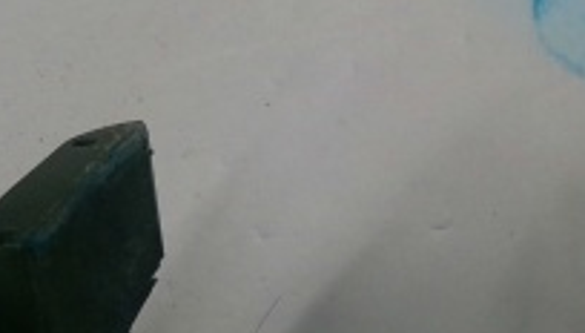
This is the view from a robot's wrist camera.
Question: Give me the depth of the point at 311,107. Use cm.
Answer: 14.6

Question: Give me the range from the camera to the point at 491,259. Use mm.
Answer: 115

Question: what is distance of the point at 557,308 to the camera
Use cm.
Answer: 10.7

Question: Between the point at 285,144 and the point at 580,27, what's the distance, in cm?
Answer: 7.1

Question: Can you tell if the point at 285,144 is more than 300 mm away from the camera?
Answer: Nope

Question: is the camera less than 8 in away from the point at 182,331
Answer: Yep

